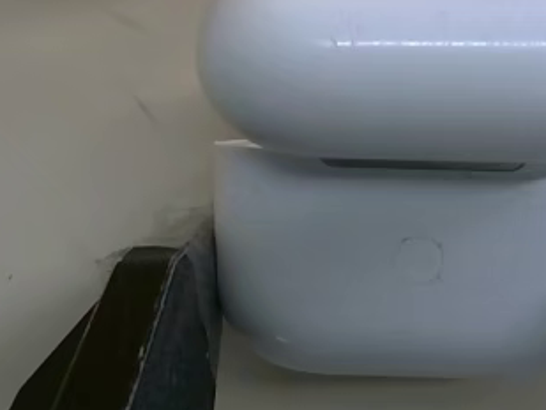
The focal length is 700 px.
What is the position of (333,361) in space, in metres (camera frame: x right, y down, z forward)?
(0.007, 0.020, 0.088)

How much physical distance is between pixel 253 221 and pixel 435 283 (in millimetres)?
23

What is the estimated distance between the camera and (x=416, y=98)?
7.0cm

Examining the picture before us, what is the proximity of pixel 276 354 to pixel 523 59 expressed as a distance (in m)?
0.05

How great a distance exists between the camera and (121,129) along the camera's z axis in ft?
0.36

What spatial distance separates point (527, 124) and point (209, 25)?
0.03 m

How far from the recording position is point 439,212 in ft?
0.27

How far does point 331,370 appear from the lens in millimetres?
90

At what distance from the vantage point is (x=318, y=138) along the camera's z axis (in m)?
0.07

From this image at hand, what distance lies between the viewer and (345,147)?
7.5cm

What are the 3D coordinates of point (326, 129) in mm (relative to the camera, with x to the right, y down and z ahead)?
(5, -8, 73)

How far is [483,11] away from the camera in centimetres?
6.8

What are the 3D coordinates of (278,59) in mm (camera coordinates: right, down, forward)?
(0, -15, 69)

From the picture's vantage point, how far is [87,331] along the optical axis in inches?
2.74

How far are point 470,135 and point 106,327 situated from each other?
0.04 meters

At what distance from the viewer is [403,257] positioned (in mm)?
83

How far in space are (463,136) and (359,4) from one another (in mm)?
17
